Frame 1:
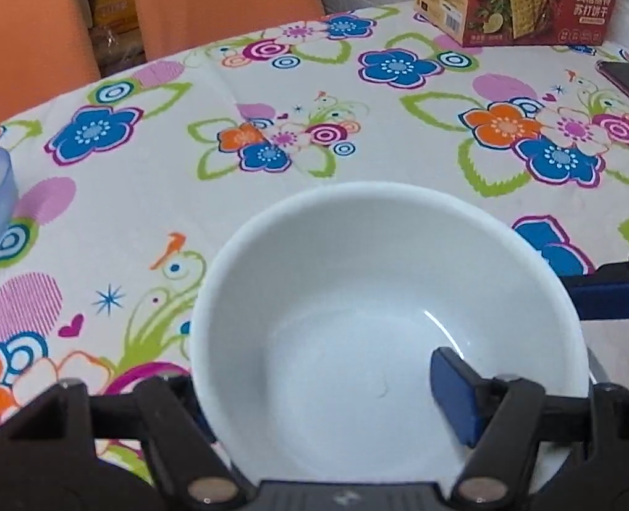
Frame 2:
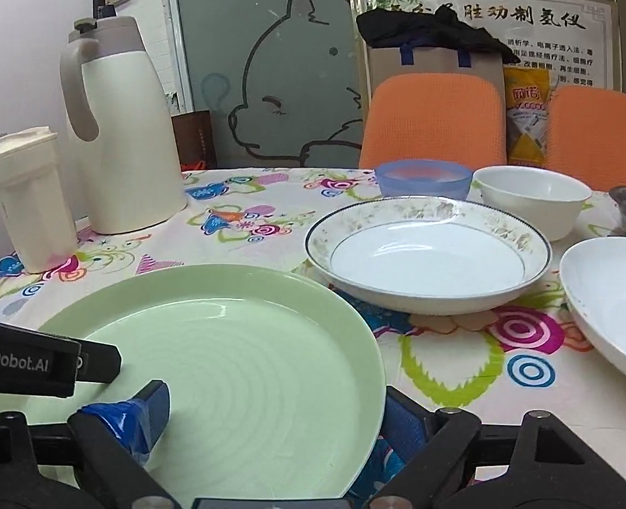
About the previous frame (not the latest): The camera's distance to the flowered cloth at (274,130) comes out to 34 cm.
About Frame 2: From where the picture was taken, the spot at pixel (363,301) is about 26 cm away.
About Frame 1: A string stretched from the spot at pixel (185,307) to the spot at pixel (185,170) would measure 11 cm.
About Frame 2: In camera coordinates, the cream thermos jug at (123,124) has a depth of 39 cm.
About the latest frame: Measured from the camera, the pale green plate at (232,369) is 16 cm away.
